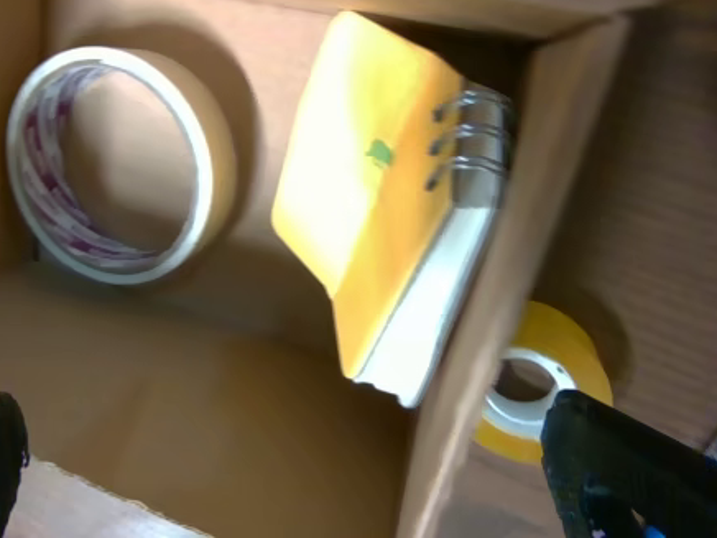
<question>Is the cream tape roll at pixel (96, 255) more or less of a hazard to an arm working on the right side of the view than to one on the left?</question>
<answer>less</answer>
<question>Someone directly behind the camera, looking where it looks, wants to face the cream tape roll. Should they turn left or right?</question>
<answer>left</answer>
